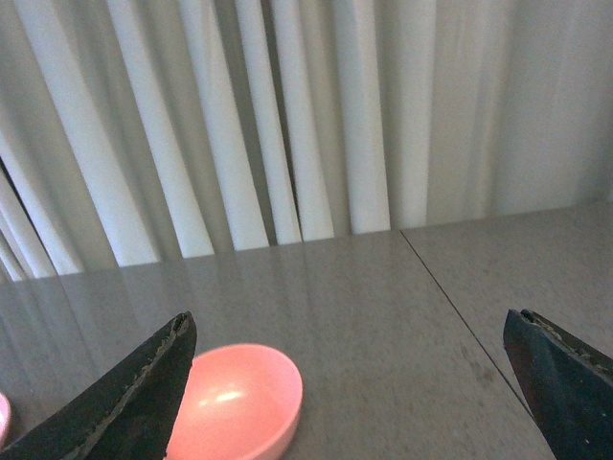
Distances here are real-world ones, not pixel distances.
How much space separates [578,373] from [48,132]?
78.7cm

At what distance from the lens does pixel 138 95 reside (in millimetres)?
605

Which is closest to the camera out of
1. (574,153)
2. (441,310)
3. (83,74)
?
(441,310)

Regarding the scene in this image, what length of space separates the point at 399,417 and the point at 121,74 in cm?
63.6

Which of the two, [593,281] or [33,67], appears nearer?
[593,281]

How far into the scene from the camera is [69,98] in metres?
0.598

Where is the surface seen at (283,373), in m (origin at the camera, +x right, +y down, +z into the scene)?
(-0.022, 0.132, 0.361)

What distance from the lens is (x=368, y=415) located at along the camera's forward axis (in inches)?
14.06

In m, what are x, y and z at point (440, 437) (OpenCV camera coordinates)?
(0.115, 0.175, 0.327)

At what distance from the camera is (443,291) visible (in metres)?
0.528

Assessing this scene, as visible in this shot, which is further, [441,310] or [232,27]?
[232,27]

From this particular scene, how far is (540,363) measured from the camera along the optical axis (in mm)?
86

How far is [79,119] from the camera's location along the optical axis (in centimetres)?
61.2

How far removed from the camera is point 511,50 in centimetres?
65.0

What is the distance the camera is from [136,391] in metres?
0.071

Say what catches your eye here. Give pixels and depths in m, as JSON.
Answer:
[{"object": "bowl", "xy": [239, 402], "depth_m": 0.383}]

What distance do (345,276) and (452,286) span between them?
158 mm

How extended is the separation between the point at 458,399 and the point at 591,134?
0.615 m
